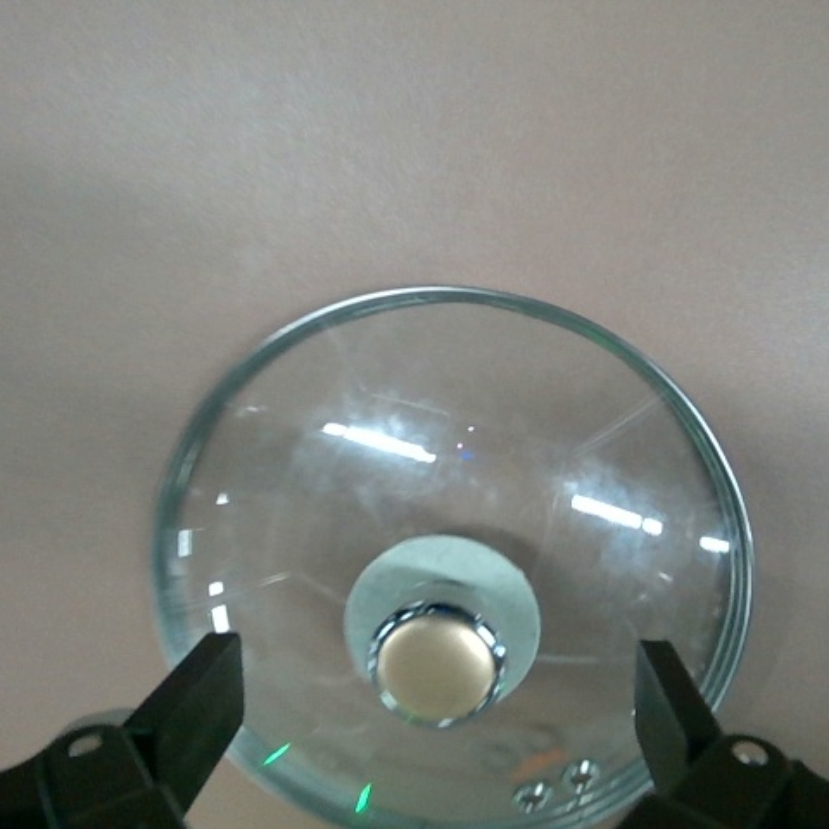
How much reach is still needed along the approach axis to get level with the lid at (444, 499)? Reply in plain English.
Ignoring sideways offset, the lid at (444, 499) is ahead of the fingertips along the gripper's pointing direction by 11cm.

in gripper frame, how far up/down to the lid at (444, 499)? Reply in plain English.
The up/down offset of the lid at (444, 499) from the tool axis, in the tool frame, is 2cm up.

